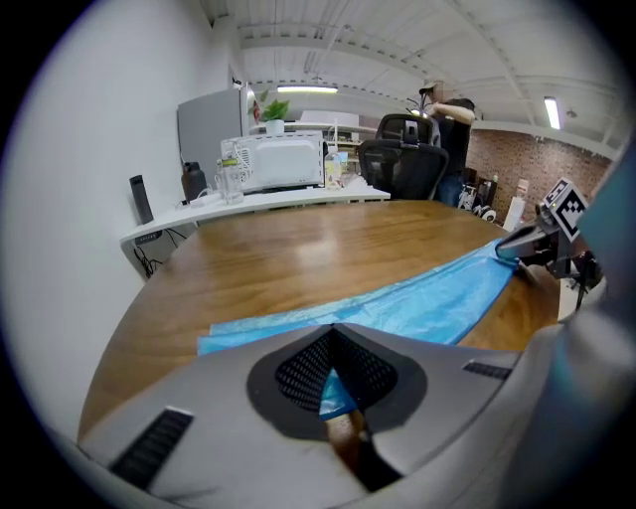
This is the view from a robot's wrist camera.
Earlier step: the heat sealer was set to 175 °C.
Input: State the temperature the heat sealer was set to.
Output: 175 °C
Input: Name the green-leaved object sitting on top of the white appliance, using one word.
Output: Plant
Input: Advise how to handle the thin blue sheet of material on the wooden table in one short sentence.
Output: Pinch it gently by an edge and move it slowly so it doesn't tear or crumple.
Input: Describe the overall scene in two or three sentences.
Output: A brown wooden table holds a thin, shiny blue sheet, with a gripper in the foreground and another at the right holding the sheet's end. Behind it, a white desk carries an appliance and several bottles, next to a black office chair. A person stands in the background near a brick wall, under a white ceiling with lights.
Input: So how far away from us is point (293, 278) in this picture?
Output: It's roughly 19.3 centimetres from the lens.
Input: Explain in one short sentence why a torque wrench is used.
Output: It tightens a bolt or nut to a specific torque so it is neither too loose nor too tight.
